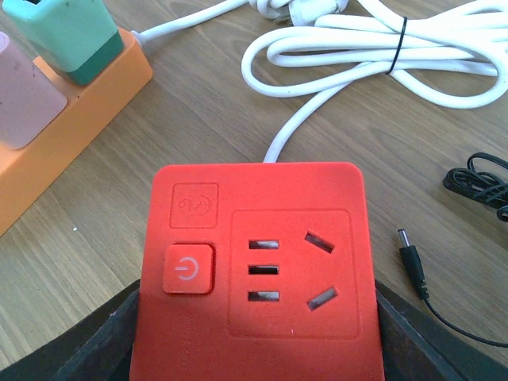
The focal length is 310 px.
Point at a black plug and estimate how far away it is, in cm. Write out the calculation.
Location: (409, 255)
Edges: (401, 230), (424, 299)
Size in the image = sqrt((424 - 401)^2 + (299 - 230)^2) = 73 px
True size ≈ 3.4 cm
Depth = focal length * true size / size in the image = 310 * 3.4 / 73 = 14.4 cm
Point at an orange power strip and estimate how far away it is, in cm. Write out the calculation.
Location: (258, 291)
Edges: (142, 271), (372, 271)
Size in the image = 372 - 142 = 230 px
True size ≈ 5.6 cm
Depth = focal length * true size / size in the image = 310 * 5.6 / 230 = 7.5 cm
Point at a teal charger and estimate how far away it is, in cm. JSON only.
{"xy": [75, 35], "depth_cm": 16.1}
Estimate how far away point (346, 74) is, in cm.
18.3
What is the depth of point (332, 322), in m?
0.070
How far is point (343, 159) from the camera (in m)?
0.181
